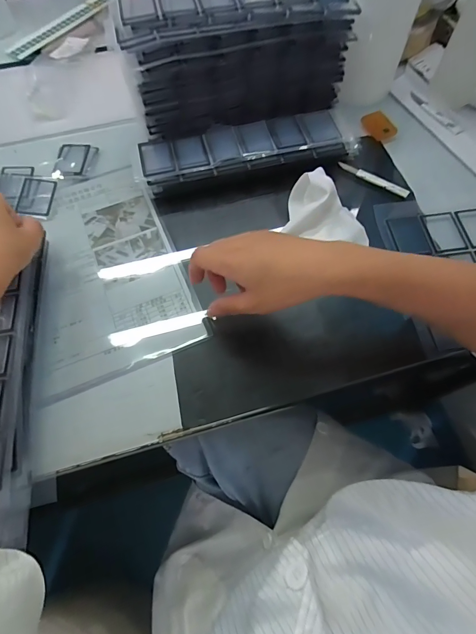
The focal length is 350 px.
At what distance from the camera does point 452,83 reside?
0.552 metres

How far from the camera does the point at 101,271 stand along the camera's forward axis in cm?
44.9

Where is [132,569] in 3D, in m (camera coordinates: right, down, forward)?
(-0.318, 0.763, 1.064)

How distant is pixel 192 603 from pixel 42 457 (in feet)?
0.846

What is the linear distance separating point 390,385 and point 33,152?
1053mm

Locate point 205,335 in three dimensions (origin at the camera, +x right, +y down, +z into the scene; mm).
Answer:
(-37, 21, 403)

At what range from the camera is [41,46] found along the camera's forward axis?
648 mm

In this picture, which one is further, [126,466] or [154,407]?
[126,466]

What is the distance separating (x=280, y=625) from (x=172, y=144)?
1.709 ft

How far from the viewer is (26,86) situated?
573mm

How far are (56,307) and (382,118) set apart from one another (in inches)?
21.33

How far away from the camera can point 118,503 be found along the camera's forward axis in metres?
1.120

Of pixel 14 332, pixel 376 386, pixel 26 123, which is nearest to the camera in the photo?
pixel 14 332

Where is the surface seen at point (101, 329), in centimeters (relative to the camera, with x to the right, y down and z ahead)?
(-16.1, 1.4, 41.5)

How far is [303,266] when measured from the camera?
282 millimetres

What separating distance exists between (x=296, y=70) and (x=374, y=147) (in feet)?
0.530

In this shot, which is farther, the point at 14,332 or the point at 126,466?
the point at 126,466

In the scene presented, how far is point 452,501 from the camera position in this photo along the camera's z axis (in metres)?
0.217

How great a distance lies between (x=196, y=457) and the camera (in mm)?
457

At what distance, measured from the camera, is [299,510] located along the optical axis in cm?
40.8

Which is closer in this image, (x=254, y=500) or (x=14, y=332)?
(x=14, y=332)

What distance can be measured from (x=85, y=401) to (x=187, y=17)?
0.453 meters

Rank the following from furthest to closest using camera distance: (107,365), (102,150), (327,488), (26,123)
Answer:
(26,123) > (102,150) > (327,488) > (107,365)
